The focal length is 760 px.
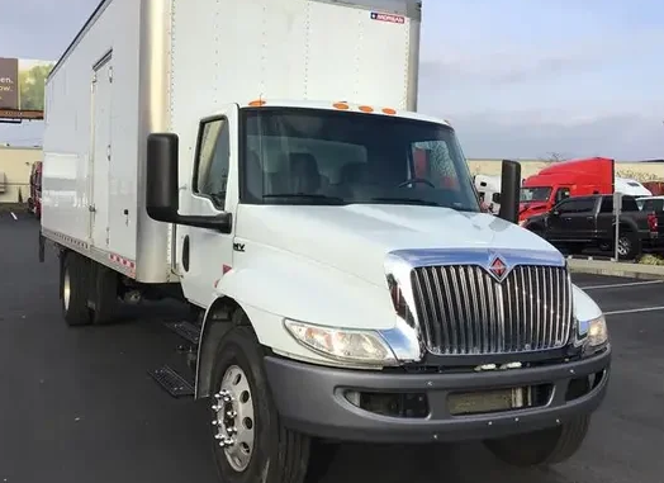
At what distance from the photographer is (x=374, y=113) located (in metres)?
5.29

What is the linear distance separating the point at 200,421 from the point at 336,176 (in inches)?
88.6

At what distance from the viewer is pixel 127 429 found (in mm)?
5533

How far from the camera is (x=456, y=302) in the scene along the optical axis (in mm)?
3744

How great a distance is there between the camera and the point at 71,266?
9.54 m

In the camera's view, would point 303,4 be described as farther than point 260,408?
Yes

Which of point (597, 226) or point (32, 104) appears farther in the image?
point (32, 104)

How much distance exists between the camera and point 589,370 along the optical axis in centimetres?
411

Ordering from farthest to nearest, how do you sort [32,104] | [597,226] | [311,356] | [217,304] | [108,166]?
[32,104] → [597,226] → [108,166] → [217,304] → [311,356]

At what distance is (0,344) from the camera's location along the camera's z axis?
8.42m

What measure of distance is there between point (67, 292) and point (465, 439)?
717cm

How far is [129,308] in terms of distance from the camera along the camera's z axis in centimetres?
1066

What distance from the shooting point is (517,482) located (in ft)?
15.4

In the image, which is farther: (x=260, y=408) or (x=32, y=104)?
(x=32, y=104)

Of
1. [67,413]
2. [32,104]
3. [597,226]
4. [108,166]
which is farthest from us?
[32,104]

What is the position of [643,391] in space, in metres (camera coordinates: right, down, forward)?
(2.83, 1.36, 7.01)

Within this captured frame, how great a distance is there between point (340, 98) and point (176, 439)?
2.94 metres

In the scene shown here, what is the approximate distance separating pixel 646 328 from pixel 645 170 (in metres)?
54.9

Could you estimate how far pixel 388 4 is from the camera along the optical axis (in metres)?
6.45

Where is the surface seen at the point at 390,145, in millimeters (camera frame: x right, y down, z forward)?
(401, -657, 5185)

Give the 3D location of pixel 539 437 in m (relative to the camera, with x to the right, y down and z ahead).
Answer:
(1.29, 1.22, 4.78)

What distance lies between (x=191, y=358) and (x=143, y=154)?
5.26ft

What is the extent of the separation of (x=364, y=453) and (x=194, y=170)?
2293 millimetres
